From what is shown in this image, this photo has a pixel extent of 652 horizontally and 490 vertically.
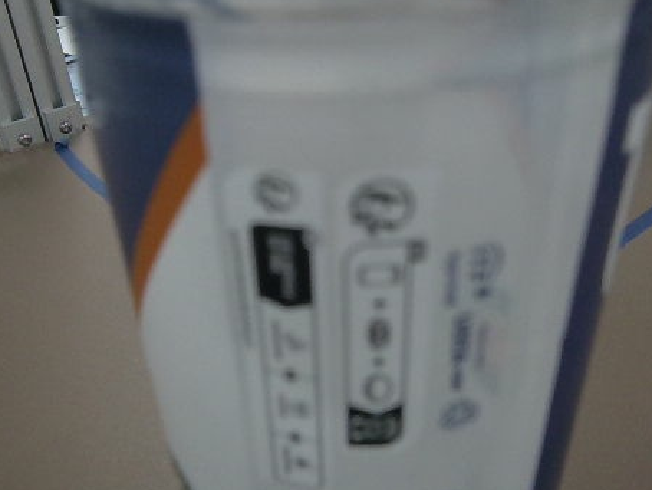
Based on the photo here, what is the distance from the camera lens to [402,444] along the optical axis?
7.8 cm

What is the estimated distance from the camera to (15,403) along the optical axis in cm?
29.9

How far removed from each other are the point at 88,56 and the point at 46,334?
30.1cm

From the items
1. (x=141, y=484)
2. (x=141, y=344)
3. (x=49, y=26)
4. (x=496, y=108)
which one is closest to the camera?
(x=496, y=108)

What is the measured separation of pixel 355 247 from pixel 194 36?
0.024 metres

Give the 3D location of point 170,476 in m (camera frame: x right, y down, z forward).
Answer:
(-0.062, 0.092, 0.263)

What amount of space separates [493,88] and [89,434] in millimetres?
266

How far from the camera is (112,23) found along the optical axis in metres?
0.061

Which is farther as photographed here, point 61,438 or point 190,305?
point 61,438

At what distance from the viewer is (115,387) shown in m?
0.305

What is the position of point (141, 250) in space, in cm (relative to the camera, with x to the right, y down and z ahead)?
(-2.2, 0.1, 7.9)

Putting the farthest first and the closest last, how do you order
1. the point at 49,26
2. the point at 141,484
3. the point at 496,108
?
the point at 49,26 → the point at 141,484 → the point at 496,108

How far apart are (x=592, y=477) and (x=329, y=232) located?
0.777 feet

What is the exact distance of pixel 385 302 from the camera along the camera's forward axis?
0.218 feet

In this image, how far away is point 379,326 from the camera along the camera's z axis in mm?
68

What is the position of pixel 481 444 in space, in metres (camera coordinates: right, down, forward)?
(0.019, 0.025, 0.083)

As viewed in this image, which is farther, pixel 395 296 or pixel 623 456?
pixel 623 456

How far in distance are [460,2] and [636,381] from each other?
282 millimetres

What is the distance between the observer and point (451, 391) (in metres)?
0.075

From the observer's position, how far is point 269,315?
71mm

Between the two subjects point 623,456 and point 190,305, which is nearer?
point 190,305

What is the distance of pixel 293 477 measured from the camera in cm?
8.5

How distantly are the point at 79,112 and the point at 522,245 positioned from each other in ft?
1.707
